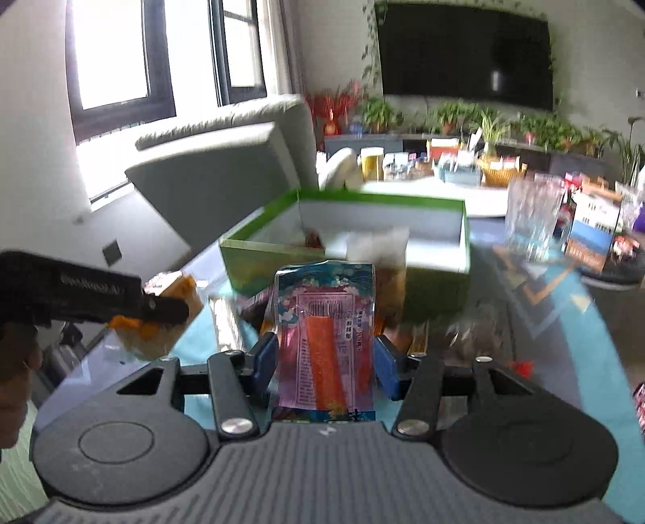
how far away is point (331,362) from the camera in this shot
Report lengths in mm. Answer in JSON.
Answer:
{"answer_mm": 130}
Of the two, point (225,396) and point (336,313), which one is farther back? Answer in JSON.
Answer:
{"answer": "point (336,313)"}
which of point (431,345) and point (507,124) does the camera see from farther away
Answer in JSON.
Answer:
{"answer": "point (507,124)"}
From the camera, how far is point (385,372) in mm? Answer in JSON.
Answer:
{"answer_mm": 102}
Along the viewing direction, how far away is point (161,496) in mm? Answer in JSON.
Answer:
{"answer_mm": 32}
How far is point (336,313) located from point (161,496) in mm? Answer in JSON.
Answer:
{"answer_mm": 114}
